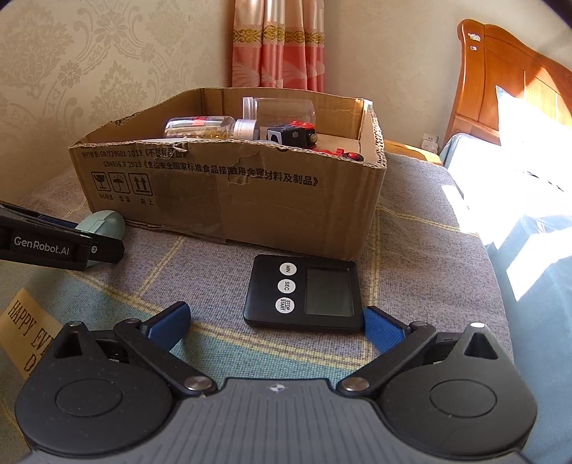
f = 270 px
Is the black timer more than 0.032 meters wide?
[1] No
[2] Yes
2
Tell me if the black timer is up or down from the box at pixel (296, 200) in this photo.
[1] down
[2] up
1
